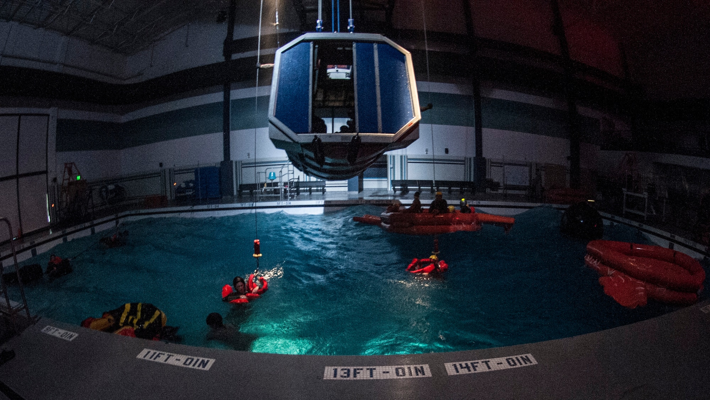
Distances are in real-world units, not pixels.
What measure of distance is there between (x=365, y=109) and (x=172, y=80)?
10.1m

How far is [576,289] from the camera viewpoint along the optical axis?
472 centimetres

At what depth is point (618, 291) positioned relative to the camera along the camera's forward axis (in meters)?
3.98

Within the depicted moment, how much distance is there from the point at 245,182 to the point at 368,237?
6.34m

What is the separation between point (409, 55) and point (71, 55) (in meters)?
10.7

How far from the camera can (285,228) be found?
8680mm

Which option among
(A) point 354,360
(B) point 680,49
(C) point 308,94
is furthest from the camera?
(B) point 680,49

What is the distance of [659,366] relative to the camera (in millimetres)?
1939

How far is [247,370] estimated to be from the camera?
196 cm

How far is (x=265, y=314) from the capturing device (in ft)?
14.5

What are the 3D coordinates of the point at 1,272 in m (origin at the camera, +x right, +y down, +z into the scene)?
(-2.72, 0.56, 2.43)

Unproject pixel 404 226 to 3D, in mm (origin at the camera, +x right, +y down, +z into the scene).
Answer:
(1042, 564, 6695)

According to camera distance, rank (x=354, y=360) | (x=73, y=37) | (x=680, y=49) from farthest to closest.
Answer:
1. (x=73, y=37)
2. (x=680, y=49)
3. (x=354, y=360)

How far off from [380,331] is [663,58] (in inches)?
425

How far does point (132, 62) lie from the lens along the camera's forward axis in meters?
12.0

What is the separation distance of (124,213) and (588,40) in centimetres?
1664

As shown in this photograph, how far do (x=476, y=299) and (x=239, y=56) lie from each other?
11753 millimetres

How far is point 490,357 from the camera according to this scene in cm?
204

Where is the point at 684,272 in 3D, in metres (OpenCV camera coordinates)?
(4.06, 0.89, 3.88)

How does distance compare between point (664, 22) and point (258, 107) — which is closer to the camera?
point (664, 22)

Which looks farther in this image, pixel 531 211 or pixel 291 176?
pixel 291 176

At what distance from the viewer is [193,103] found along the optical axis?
40.2 feet

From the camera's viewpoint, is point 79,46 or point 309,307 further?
point 79,46
